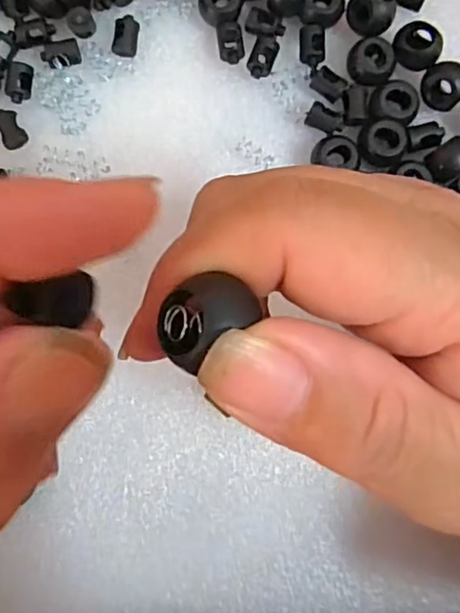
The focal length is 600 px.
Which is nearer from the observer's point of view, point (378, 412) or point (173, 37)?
point (378, 412)

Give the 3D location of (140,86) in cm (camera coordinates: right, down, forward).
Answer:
(-3.6, -8.7, 23.4)

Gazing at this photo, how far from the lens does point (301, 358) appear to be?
0.324ft

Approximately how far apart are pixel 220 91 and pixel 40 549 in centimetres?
18.7

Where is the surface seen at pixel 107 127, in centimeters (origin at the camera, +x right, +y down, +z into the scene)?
(-4.8, -7.1, 23.2)

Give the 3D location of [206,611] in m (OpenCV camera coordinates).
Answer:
(-0.009, 0.111, 0.227)

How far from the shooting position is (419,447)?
0.103 m

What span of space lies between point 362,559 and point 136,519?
0.084 meters

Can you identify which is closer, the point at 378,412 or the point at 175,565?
the point at 378,412

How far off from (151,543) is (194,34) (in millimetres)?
196

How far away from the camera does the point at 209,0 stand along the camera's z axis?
0.224 metres

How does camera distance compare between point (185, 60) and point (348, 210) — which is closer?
point (348, 210)

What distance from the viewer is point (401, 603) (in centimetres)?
22.7

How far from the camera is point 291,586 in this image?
22.8 cm

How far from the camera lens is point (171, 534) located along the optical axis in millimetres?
228

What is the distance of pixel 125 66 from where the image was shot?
23.2cm

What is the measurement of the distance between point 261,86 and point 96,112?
6.5 centimetres

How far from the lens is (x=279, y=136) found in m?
0.231

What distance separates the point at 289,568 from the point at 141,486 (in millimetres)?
62

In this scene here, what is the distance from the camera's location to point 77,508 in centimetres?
22.8

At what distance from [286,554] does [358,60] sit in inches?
7.29
